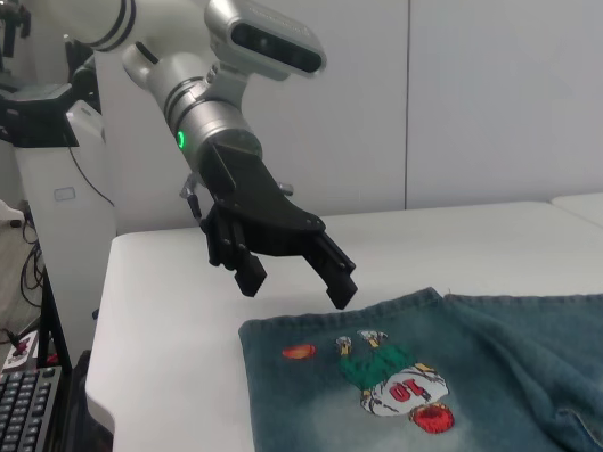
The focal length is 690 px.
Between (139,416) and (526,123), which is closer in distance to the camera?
(139,416)

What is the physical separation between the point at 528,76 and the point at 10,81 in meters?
1.46

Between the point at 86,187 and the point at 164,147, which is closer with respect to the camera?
the point at 164,147

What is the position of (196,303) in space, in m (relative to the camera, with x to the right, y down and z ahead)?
(-0.105, 0.078, 0.689)

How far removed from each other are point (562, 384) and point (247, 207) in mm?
248

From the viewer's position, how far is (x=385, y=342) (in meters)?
0.58

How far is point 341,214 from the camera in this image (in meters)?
0.95

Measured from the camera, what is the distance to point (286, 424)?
18.50 inches

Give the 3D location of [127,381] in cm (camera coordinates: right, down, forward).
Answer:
(-13.9, 12.5, 55.2)

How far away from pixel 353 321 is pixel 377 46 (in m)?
0.41

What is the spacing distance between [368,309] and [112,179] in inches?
16.59

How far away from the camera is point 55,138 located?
5.546 feet

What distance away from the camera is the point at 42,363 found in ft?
6.15

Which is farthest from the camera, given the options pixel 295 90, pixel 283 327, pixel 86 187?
pixel 86 187

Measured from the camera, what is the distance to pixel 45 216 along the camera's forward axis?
175.6cm

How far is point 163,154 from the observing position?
2.910 feet

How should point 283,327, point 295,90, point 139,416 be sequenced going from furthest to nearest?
point 295,90 > point 283,327 > point 139,416

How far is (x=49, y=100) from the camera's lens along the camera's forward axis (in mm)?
1662

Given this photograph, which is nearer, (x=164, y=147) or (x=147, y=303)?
(x=147, y=303)

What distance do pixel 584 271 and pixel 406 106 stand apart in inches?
12.75

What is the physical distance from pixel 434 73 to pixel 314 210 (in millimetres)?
240

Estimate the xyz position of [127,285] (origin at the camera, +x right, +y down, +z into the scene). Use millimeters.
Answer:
(-188, 64, 744)

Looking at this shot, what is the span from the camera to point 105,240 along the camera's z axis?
5.825 ft
